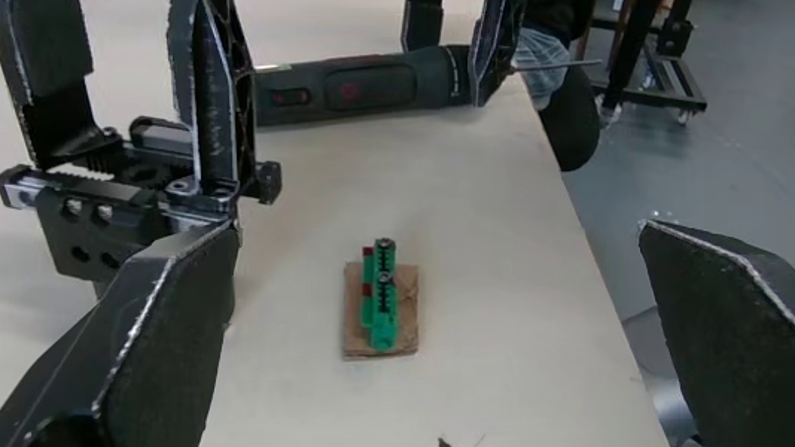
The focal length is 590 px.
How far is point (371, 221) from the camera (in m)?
0.27
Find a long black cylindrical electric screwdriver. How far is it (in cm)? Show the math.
Position in the image: (426, 78)
Edge pixels: (359, 57), (365, 114)
Apparent span = √((365 - 359)² + (114 - 57)²) = 57 px
Actual span ≈ 3.3 cm
Depth = focal length · actual span / apparent span = 590 · 3.3 / 57 = 34.2 cm
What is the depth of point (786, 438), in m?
0.07
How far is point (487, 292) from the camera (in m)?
0.24
